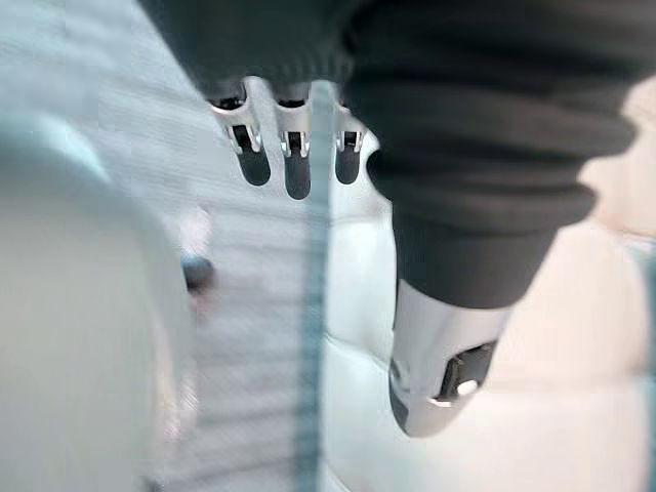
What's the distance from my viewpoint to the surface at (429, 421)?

8.4 centimetres

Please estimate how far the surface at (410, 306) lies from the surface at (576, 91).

4.6 centimetres

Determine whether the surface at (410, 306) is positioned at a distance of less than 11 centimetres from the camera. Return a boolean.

true

